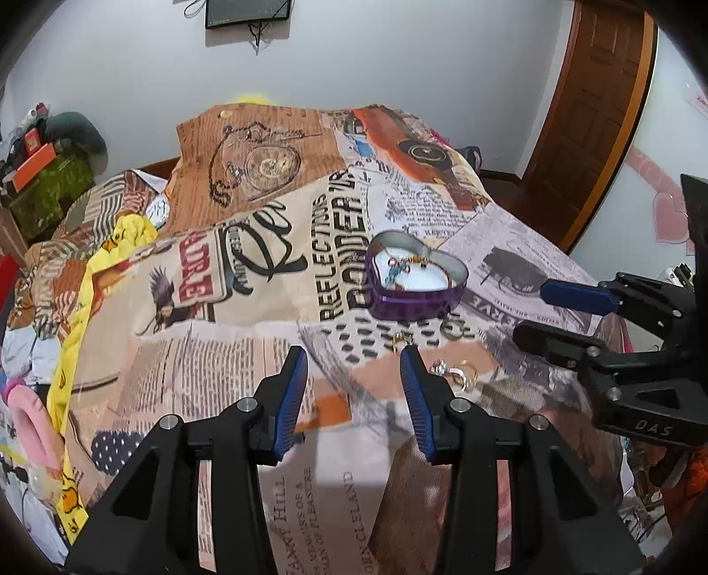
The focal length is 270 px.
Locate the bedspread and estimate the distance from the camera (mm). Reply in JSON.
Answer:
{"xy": [248, 354], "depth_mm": 201}

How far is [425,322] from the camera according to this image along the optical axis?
23.6cm

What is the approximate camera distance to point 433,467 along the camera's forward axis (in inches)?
5.39

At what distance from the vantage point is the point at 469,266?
0.983 feet

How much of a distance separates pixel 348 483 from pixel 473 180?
0.750m

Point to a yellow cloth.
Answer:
(110,261)

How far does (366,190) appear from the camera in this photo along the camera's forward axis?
37.8 centimetres

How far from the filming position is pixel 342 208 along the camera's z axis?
0.344 meters

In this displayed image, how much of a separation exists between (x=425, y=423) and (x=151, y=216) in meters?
0.707

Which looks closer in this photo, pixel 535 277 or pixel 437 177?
pixel 535 277

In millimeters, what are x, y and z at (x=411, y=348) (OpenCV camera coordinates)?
(25, 28, 115)

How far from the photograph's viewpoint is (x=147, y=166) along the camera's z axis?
671mm

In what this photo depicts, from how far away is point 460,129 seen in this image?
1.549 m

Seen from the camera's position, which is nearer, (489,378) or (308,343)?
(489,378)

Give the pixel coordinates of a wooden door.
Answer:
[593,110]

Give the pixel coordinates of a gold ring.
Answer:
(402, 339)

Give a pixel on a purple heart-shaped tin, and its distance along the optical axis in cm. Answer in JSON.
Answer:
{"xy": [416, 276], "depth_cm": 25.0}

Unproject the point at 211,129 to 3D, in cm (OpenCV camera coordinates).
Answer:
(-33.8, -36.8, 50.2)

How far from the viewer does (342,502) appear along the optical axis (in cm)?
12.4

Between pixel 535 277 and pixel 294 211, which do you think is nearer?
pixel 535 277

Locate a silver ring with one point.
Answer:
[453,330]

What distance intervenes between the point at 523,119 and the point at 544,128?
0.187 meters

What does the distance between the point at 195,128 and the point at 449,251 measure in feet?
2.091
